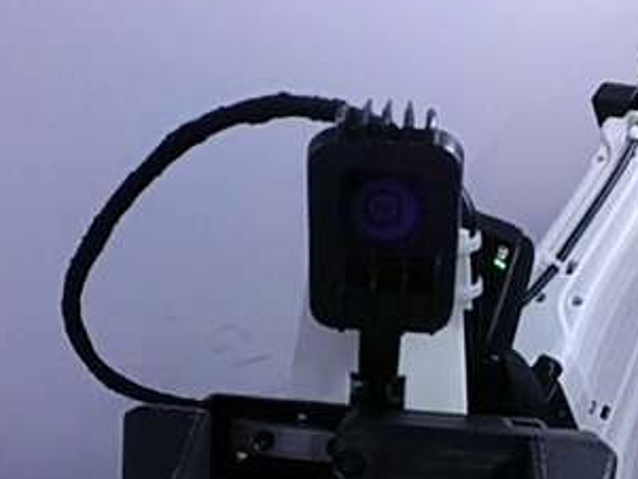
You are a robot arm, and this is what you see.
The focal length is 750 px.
Question: Give an estimate of the distance between pixel (x=123, y=285) and pixel (x=206, y=302). Measure in mm. Roughly is fine. Spell it out.
Answer: seventy-four millimetres

Question: Camera-to-pixel (x=236, y=229) range, in mm? Roughly is fine. Spell it out.
Answer: six hundred twenty-seven millimetres

Question: Looking at this photo, what's the depth of pixel (x=514, y=172), in mm? Roughly is fine. Spell it out.
Answer: six hundred twenty-one millimetres

Question: Estimate the camera's range to pixel (x=73, y=7). Measure in mm. Roughly is fine. Spell it out.
Answer: five hundred eighty-nine millimetres

Question: please estimate depth for pixel (x=206, y=302)
Measure in mm. Roughly is fine. Spell it out.
Answer: six hundred thirty-seven millimetres

Question: Estimate how far from the lens pixel (x=123, y=285) is. Measure in mm. Roughly is fine. Spell it out.
Answer: six hundred thirty-three millimetres

Question: Let me know whether pixel (x=147, y=350) is farther from the camera than 510 millimetres.
Answer: yes

